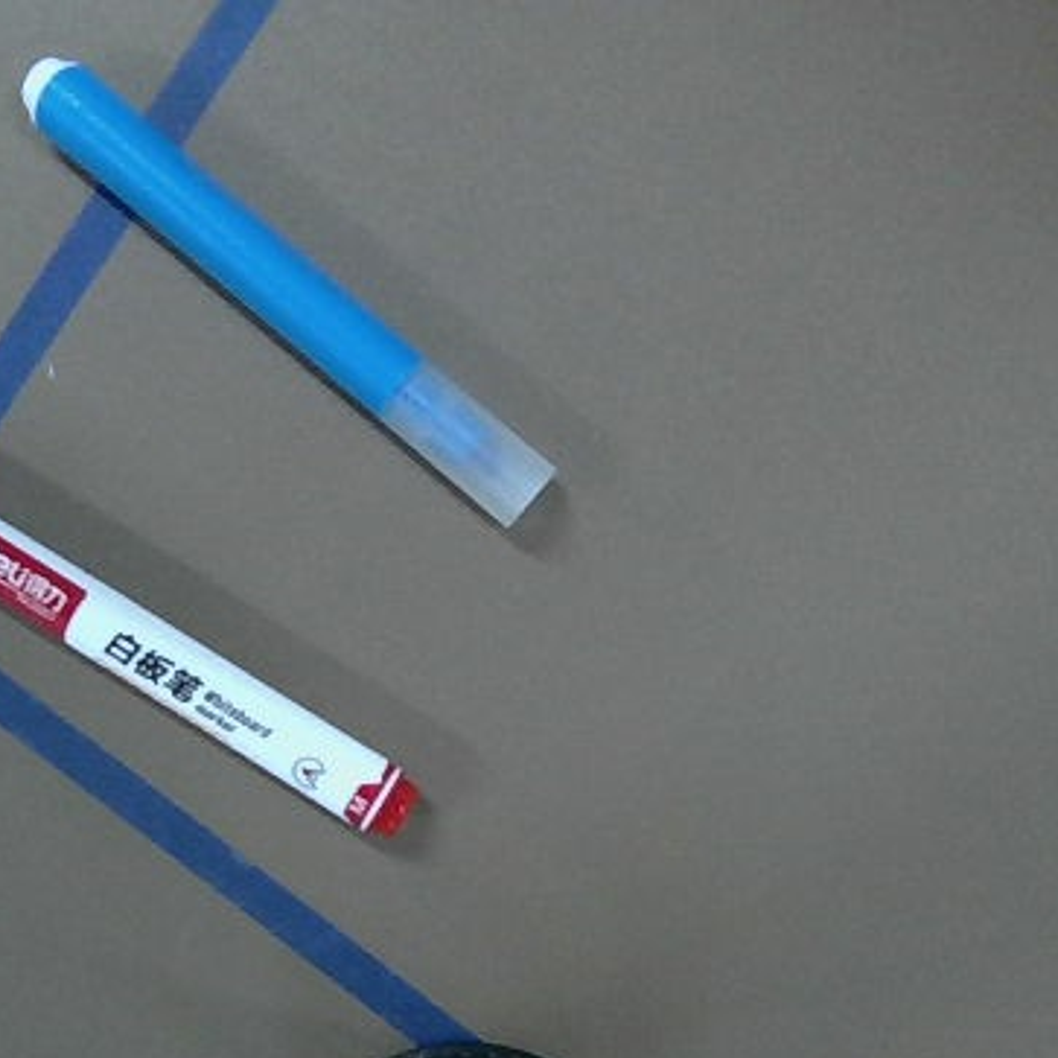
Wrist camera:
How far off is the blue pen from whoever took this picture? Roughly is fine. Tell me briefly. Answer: 27cm.
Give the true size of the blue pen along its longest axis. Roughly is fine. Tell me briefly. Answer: It's about 13cm long.
